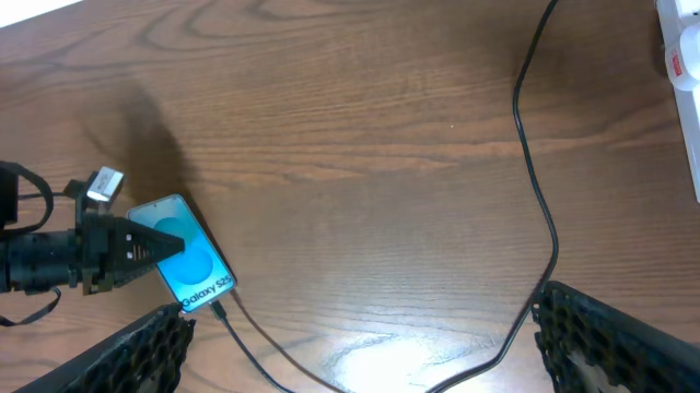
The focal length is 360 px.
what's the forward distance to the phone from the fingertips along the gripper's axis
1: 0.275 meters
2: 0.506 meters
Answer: 1
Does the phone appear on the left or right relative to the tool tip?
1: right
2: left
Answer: 2
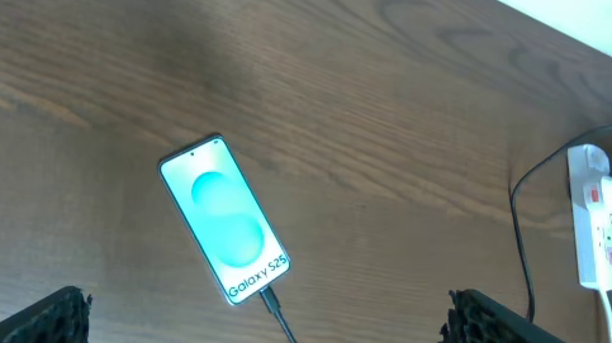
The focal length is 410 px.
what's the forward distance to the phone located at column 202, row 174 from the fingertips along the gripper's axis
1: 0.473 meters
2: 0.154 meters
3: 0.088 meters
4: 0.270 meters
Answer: 4
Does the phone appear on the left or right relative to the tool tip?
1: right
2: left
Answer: 2
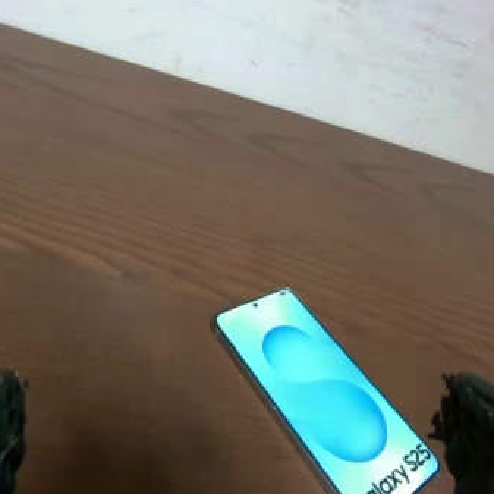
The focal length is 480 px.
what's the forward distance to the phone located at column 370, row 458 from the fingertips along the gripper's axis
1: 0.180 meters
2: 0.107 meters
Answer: 2
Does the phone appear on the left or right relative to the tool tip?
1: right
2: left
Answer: 1
